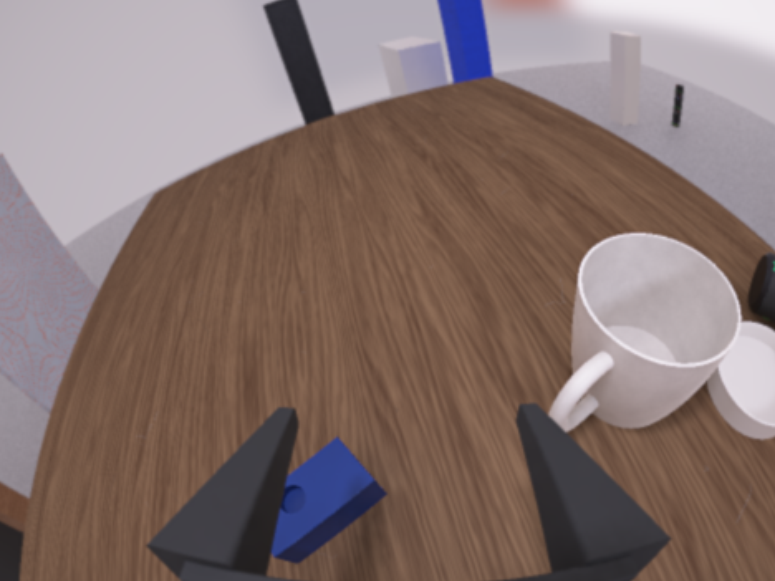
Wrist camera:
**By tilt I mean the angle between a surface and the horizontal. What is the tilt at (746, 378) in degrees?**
0

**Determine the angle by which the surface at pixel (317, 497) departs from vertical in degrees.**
90

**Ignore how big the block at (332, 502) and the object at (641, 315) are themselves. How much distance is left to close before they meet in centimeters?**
10

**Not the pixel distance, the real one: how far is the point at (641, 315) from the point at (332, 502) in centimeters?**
24

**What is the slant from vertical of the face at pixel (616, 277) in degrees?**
4

